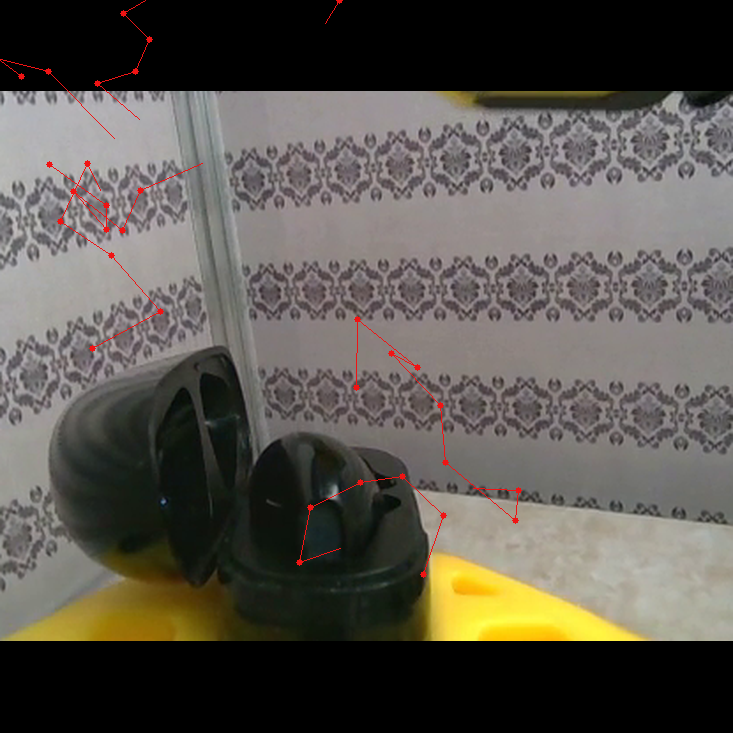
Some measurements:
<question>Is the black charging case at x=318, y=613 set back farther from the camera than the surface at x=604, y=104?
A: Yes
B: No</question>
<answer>B: No</answer>
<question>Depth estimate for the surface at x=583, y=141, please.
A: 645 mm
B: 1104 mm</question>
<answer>A: 645 mm</answer>
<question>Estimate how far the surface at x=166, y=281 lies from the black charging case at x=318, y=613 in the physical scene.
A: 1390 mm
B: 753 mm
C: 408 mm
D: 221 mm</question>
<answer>B: 753 mm</answer>
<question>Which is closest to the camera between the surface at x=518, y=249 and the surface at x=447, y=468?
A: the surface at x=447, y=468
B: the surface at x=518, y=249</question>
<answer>B: the surface at x=518, y=249</answer>
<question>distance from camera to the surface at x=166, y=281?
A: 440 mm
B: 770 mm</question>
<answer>B: 770 mm</answer>
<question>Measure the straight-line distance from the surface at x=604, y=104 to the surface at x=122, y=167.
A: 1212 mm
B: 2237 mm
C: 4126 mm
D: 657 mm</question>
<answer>D: 657 mm</answer>
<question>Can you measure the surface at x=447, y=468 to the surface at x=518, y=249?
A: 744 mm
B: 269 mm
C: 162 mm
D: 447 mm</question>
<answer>B: 269 mm</answer>
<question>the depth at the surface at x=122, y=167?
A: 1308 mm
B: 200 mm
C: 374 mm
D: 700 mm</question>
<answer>D: 700 mm</answer>
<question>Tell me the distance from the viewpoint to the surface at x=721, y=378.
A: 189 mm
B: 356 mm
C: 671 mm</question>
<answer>C: 671 mm</answer>
